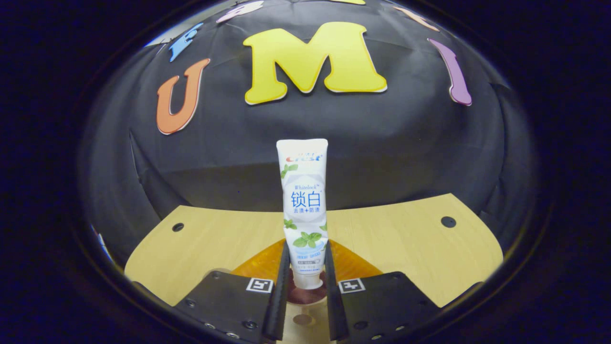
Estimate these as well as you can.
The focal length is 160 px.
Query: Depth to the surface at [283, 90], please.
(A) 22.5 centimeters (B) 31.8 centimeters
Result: (B)
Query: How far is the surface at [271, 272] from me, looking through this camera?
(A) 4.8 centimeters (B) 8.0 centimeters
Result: (B)
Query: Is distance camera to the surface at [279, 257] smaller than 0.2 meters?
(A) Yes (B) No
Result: (A)
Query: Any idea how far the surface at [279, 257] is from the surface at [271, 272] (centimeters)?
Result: 2.1 centimeters
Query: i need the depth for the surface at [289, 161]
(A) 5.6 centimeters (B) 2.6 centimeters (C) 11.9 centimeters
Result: (C)
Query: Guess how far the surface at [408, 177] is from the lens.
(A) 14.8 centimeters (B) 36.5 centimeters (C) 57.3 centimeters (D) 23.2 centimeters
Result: (B)
